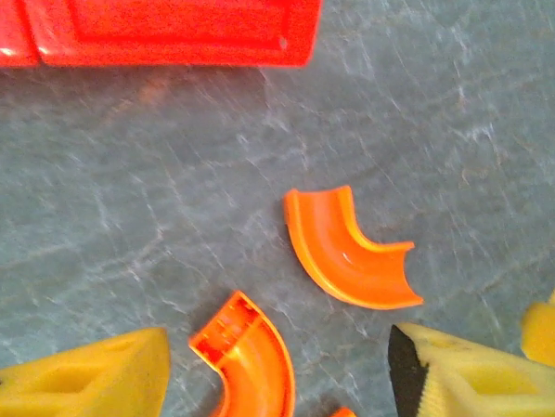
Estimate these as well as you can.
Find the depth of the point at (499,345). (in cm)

21.8

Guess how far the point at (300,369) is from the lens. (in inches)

7.2

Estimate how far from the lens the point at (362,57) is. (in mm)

227

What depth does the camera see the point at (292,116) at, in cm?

20.7

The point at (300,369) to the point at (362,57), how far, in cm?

18.5

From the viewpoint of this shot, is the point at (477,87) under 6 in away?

no

